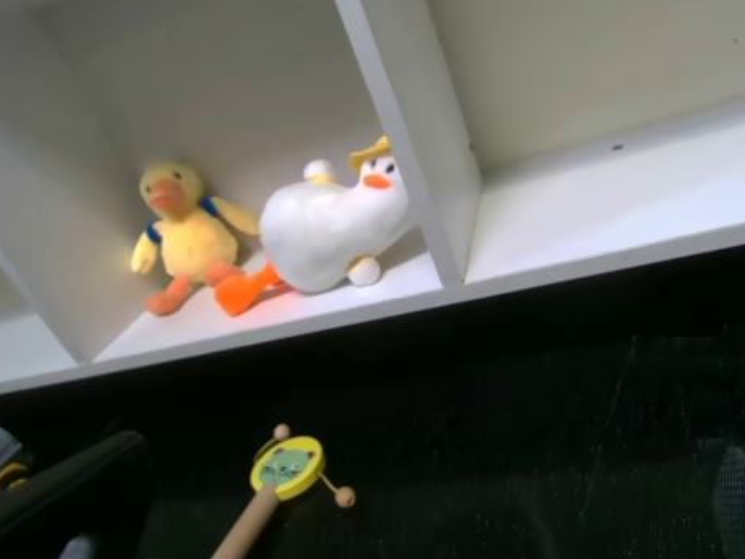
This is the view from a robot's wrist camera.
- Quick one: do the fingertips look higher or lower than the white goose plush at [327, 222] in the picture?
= Lower
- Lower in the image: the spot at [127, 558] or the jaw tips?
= The spot at [127, 558]
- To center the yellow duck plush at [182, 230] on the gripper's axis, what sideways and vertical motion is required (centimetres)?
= 20.1 left; 10.4 down
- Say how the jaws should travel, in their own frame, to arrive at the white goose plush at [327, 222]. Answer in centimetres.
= 5.5 left; 5.5 down; 24.7 forward
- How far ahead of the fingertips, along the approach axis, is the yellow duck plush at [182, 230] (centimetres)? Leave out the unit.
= 35.0
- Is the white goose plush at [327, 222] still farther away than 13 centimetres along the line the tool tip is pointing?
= Yes
